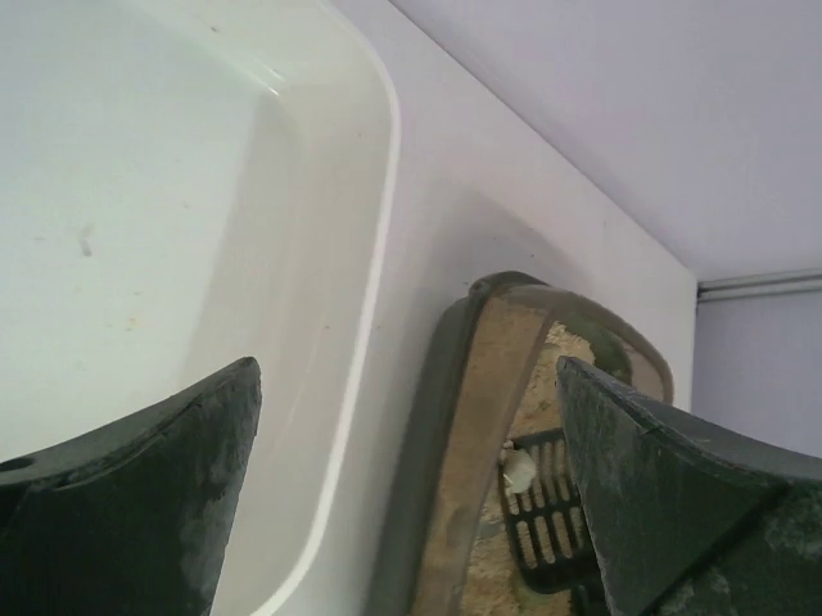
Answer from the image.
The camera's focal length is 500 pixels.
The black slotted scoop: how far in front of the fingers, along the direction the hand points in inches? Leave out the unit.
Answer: 1.8
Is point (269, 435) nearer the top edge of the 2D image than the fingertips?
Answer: no
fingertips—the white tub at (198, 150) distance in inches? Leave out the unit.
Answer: 9.7
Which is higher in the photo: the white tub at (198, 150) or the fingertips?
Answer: the white tub at (198, 150)
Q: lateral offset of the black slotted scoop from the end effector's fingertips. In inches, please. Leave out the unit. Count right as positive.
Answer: 5.3
